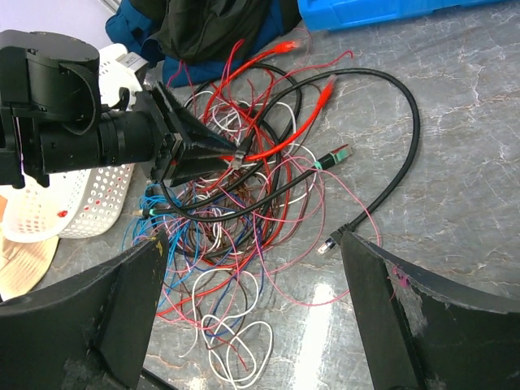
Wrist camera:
Hey, if I nudge the gripper 0.5 metres forward, are the fingertips going to end up past the blue bin @ (320, 14)? yep
Horizontally, is the gripper to the left or right of the small connector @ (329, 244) in the frame? left
As pictured, is the blue bin @ (320, 14) to the right or the left of the gripper fingers? right
The small connector stays where it is. Does the blue bin @ (320, 14) need to move up or down in the image to get there? down
Along the gripper's pointing axis, does a displacement of 0.05 metres bring the fingertips beyond the plane level with the small connector? nope
